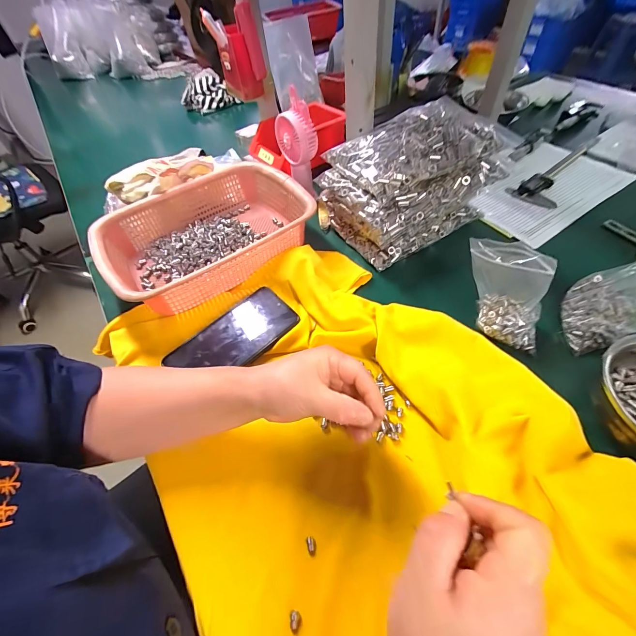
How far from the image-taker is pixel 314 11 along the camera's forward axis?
120.2 centimetres

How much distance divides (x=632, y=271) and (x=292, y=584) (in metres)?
0.488

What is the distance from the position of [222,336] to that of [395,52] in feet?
2.624

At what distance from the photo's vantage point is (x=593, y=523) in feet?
0.773

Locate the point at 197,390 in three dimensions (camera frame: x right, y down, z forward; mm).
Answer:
(-105, 63, 274)

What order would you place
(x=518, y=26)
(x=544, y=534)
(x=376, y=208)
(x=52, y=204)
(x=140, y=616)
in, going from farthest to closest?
(x=52, y=204), (x=518, y=26), (x=376, y=208), (x=140, y=616), (x=544, y=534)

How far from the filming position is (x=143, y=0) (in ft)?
4.501

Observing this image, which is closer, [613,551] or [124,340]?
[613,551]

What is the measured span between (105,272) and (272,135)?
0.415m

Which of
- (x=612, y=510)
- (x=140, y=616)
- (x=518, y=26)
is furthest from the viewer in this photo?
(x=518, y=26)

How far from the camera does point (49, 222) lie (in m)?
1.561

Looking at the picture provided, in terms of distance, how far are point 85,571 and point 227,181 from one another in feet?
1.730

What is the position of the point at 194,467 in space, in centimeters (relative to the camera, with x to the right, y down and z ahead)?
(-12.1, 14.6, 30.9)

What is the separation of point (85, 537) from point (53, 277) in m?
1.863

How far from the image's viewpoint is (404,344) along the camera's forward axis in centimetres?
35.9

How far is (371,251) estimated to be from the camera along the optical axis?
467 mm

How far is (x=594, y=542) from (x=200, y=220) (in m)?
0.623

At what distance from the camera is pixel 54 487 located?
7.97 inches

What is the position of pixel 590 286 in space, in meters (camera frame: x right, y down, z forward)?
(0.341, -0.039, 0.395)

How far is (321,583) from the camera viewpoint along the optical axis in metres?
0.256

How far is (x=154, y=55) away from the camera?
1348 millimetres

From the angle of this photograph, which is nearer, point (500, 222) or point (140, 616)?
point (140, 616)

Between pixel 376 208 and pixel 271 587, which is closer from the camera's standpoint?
pixel 271 587
